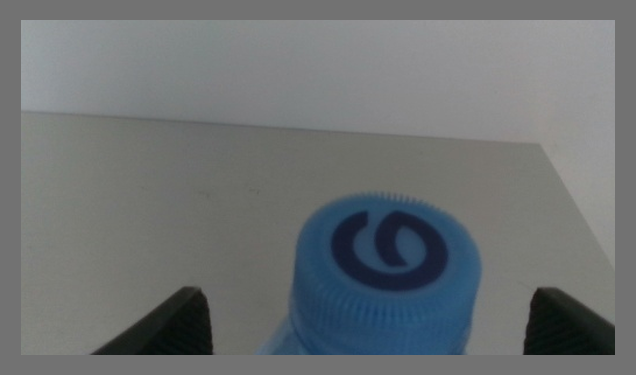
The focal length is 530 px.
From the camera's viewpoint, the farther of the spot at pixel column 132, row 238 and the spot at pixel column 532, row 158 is the spot at pixel column 532, row 158.
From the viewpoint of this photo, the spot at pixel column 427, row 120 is 412 mm away.
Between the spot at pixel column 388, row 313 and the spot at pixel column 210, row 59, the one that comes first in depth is the spot at pixel column 388, row 313.
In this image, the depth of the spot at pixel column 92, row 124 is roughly 406 mm.
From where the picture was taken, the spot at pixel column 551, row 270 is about 308 mm away.
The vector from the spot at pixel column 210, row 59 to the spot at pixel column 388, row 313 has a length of 232 mm.
